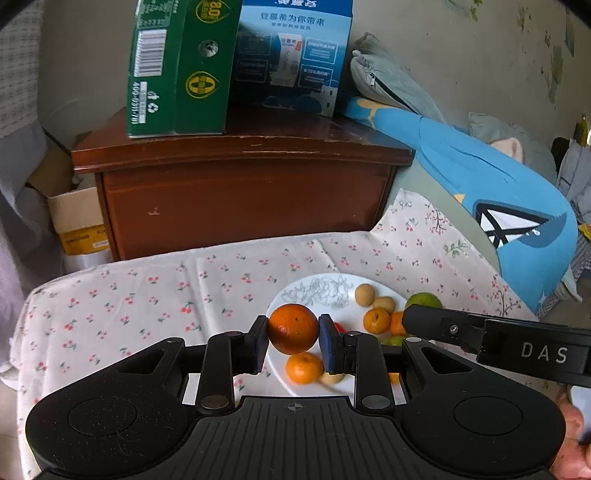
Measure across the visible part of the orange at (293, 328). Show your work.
True span ≈ 2.7 cm
Opposite edges: (293, 303), (293, 354)
Apparent span = 354 - 303 = 51 px
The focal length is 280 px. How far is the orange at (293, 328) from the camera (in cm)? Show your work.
Depth = focal length · true span / apparent span = 280 · 2.7 / 51 = 14.8 cm
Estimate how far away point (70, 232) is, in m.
0.38
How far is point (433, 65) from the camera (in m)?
0.71
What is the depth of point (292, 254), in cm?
40.5
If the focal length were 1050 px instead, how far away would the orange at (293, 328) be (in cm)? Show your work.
Depth = focal length · true span / apparent span = 1050 · 2.7 / 51 = 55.6 cm
